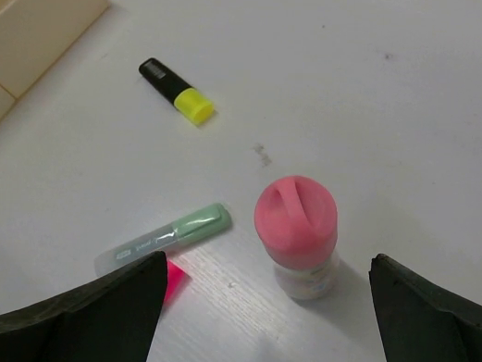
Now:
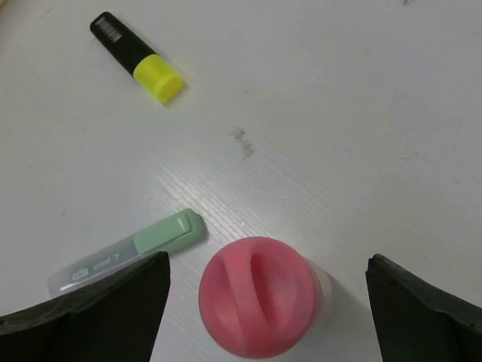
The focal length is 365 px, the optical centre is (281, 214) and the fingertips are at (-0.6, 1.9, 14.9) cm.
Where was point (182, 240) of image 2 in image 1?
[213, 226]
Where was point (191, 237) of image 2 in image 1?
[220, 225]
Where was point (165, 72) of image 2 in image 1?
[200, 101]
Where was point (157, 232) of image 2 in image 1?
[192, 220]
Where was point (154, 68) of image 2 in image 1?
[191, 98]
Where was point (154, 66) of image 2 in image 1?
[191, 96]
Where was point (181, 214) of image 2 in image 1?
[213, 206]
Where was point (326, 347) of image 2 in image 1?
[333, 311]
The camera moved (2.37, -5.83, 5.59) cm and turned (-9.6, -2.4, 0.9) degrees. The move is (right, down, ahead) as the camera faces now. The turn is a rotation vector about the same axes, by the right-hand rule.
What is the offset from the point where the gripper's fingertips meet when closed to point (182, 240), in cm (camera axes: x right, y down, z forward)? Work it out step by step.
Match in image 1: (213, 226)
Lens distortion: small
Corrected for the turn = (213, 226) rotated by (9.6, 2.4, -0.9) degrees = (228, 166)
Disparity in y = 166 - 240 = -74 px
Pixels from centre = 166 - 214 = -48 px
Depth = (focal length · move down - pixels from centre · move ahead) / disparity = (365 · (-5.83) - (-48) · 5.59) / (-74) = (-2127.95 - (-268.32)) / (-74) = -1859.63 / (-74) = 25.1 cm
Right of the camera = (x - centre x) · depth / focal length = (182 - 281) · 25.1 / 365 = -6.8 cm
Down from the camera = (y - centre y) · depth / focal length = (240 - 214) · 25.1 / 365 = 1.8 cm
Offset = (right, down, depth) - fingertips = (-6.8, 1.8, 25.1) - (-0.6, 1.9, 14.9) = (-6.2, -0.1, 10.2) cm
Would closing now pinch that exact spot? no
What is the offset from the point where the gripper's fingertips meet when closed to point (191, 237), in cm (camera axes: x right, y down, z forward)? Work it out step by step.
Match in image 1: (220, 225)
Lens distortion: small
Corrected for the turn = (220, 225) rotated by (9.6, 2.4, -0.9) degrees = (235, 164)
Disparity in y = 164 - 237 = -73 px
Pixels from centre = 164 - 214 = -50 px
Depth = (focal length · move down - pixels from centre · move ahead) / disparity = (365 · (-5.83) - (-50) · 5.59) / (-73) = (-2127.95 - (-279.5)) / (-73) = -1848.45 / (-73) = 25.3 cm
Right of the camera = (x - centre x) · depth / focal length = (191 - 281) · 25.3 / 365 = -6.2 cm
Down from the camera = (y - centre y) · depth / focal length = (237 - 214) · 25.3 / 365 = 1.6 cm
Offset = (right, down, depth) - fingertips = (-6.2, 1.6, 25.3) - (-0.6, 1.9, 14.9) = (-5.6, -0.3, 10.4) cm
Would closing now pinch that exact spot? no
